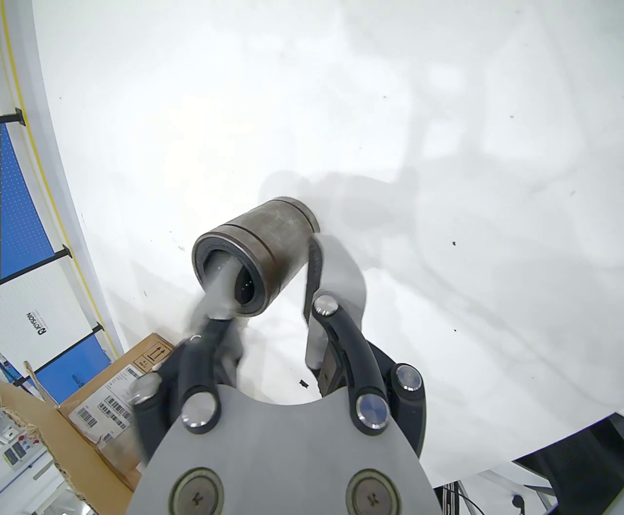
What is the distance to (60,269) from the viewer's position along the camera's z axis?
2.623 metres

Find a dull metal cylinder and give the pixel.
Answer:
(263, 233)

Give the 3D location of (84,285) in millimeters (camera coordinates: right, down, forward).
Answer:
(-2505, 371, 2818)

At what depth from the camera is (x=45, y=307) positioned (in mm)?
2651

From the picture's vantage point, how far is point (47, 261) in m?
2.461

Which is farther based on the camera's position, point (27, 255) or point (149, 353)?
point (27, 255)

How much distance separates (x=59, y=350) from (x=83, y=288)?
0.964 m

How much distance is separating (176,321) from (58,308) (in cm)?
365.8

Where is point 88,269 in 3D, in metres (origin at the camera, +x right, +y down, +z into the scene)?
(-2.152, 0.165, 2.476)

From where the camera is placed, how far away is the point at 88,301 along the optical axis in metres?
3.079

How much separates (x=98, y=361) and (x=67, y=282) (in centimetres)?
168.4

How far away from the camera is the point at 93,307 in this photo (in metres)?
3.172

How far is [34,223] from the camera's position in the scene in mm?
2201

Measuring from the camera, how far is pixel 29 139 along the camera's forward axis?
176.6 cm

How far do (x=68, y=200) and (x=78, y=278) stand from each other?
1.381m

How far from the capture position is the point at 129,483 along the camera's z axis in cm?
23.5
